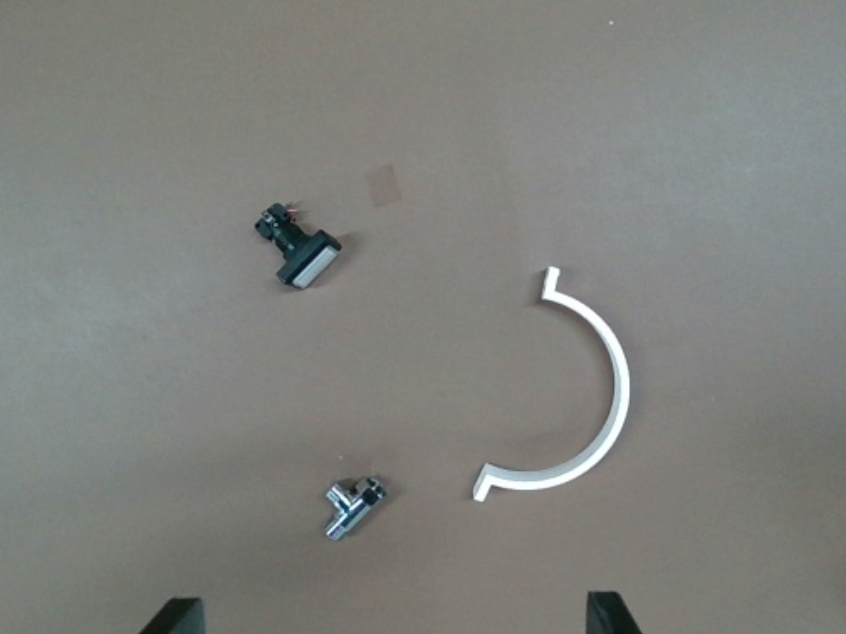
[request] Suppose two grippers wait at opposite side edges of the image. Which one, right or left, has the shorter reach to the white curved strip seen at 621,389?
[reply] right
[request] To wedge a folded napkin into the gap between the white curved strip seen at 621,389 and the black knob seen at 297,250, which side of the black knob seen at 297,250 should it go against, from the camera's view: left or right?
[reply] right
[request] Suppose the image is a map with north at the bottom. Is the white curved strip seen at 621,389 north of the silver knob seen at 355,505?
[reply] no
